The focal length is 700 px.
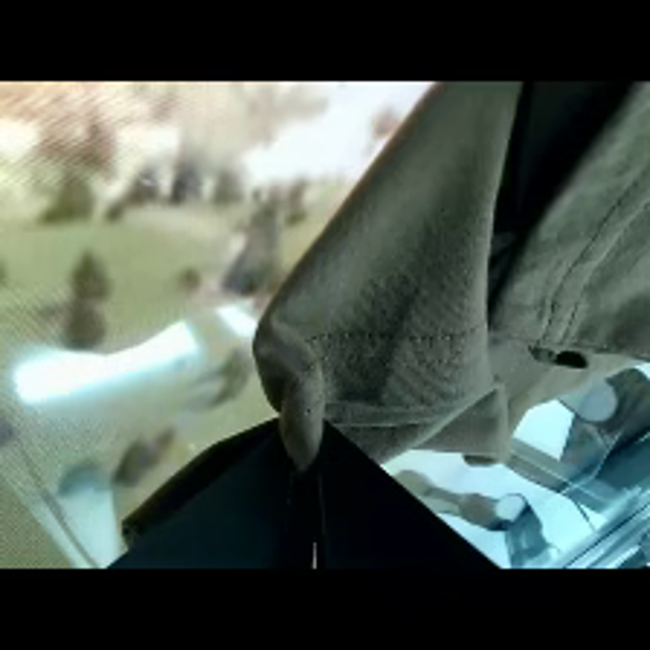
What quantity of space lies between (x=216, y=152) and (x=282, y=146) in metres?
0.019

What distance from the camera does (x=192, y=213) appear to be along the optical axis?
0.551 ft

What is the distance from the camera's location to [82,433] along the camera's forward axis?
0.193 metres

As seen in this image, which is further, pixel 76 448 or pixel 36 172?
pixel 76 448

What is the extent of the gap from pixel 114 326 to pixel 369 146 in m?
0.083

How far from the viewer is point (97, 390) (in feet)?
0.609

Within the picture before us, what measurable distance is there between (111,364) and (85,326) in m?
0.016

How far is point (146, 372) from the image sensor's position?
192 mm

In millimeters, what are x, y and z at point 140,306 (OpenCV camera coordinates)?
(-41, -8, 176)

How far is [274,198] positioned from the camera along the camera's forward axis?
0.591 ft

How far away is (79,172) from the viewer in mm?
145

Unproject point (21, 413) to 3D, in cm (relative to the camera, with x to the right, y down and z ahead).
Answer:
(-7.1, 2.0, 17.6)

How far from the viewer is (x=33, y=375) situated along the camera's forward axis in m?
0.171

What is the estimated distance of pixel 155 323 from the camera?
18.3 cm

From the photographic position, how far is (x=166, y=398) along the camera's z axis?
203 millimetres

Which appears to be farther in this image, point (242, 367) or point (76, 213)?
point (242, 367)

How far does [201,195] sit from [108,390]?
60 millimetres

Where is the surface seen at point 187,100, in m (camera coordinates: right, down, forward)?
(-0.025, -0.051, 0.149)

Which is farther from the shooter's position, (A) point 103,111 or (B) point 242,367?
(B) point 242,367

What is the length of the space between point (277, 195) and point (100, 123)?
53mm
